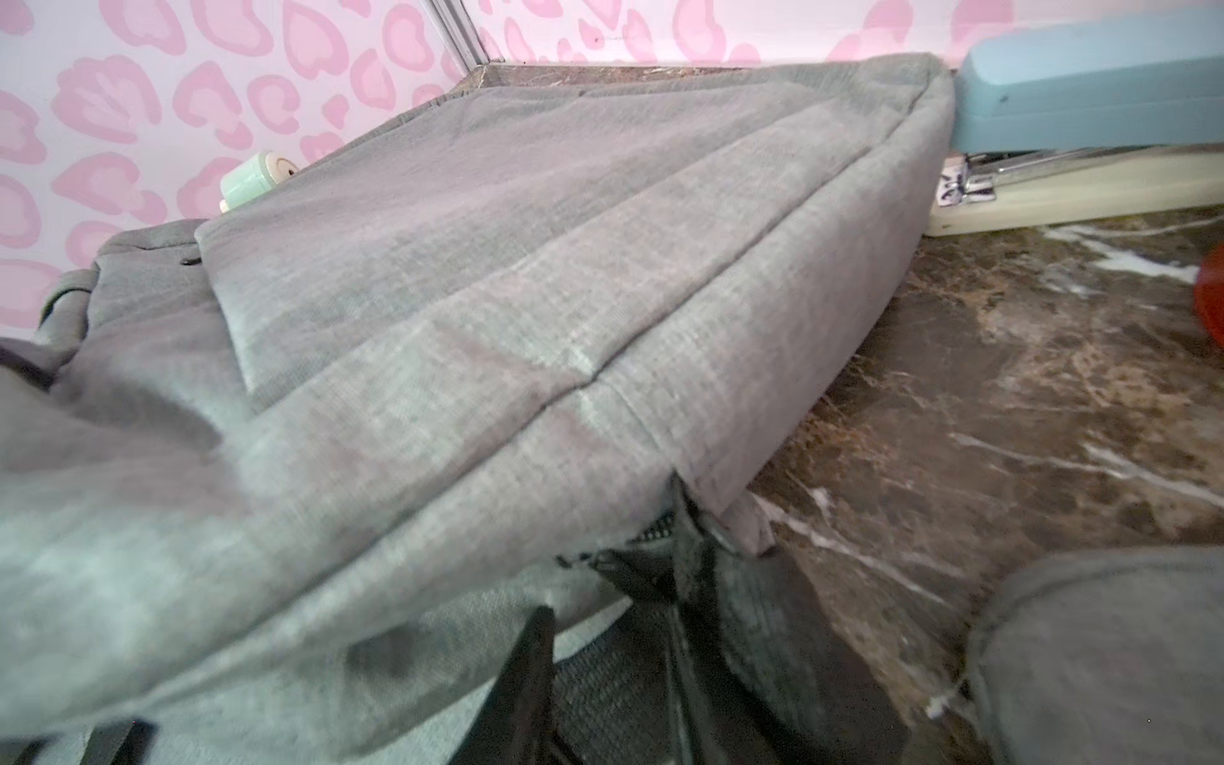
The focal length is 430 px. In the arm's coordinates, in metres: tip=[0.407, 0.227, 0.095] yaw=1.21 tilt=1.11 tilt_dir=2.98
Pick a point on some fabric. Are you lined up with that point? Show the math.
Fabric: at (380, 410)
Spot straight below the gripper: (693, 661)
Gap right in the image ≈ -0.020 m
Gap up in the image ≈ 0.025 m
Image right, in the arm's axes = (cos(yaw), sin(yaw)) = (cos(1.21), sin(1.21)) = (0.353, 0.936)
Image up, in the arm's axes = (-sin(yaw), cos(yaw)) = (-0.936, 0.353)
Move = gap right × image right + gap up × image up = -0.020 × (0.353, 0.936) + 0.025 × (-0.936, 0.353) = (-0.030, -0.010) m
Target = tip + move = (0.407, 0.227) + (-0.030, -0.010) = (0.377, 0.217) m
Distance to move = √((-0.030)² + (-0.010)²) = 0.032 m
Lined up (within 0.02 m)? 0.032 ≥ 0.02, so no
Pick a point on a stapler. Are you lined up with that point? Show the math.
Stapler: at (1090, 107)
Spot straight below the gripper: (693, 661)
Gap right in the image ≈ 0.177 m
Gap up in the image ≈ 0.158 m
Image right, in the arm's axes = (cos(yaw), sin(yaw)) = (cos(1.21), sin(1.21)) = (0.353, 0.936)
Image up, in the arm's axes = (-sin(yaw), cos(yaw)) = (-0.936, 0.353)
Move = gap right × image right + gap up × image up = 0.177 × (0.353, 0.936) + 0.158 × (-0.936, 0.353) = (-0.085, 0.221) m
Target = tip + move = (0.407, 0.227) + (-0.085, 0.221) = (0.322, 0.448) m
Distance to move = √((-0.085)² + 0.221²) = 0.237 m
Lined up (within 0.02 m)? 0.237 ≥ 0.02, so no
